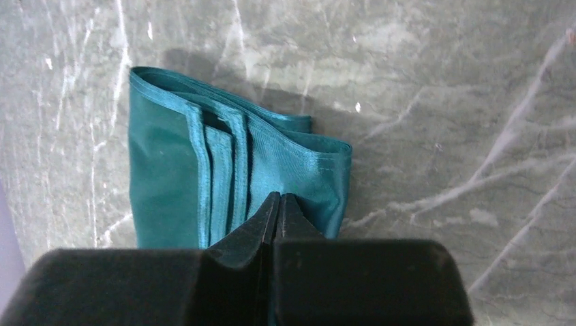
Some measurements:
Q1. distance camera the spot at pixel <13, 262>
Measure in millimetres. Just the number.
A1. 586

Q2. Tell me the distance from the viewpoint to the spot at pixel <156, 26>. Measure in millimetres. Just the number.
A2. 188

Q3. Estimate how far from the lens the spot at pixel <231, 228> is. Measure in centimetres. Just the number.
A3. 17.2

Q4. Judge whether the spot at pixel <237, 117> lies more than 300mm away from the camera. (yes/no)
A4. No.

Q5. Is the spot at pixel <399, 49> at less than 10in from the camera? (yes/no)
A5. Yes.

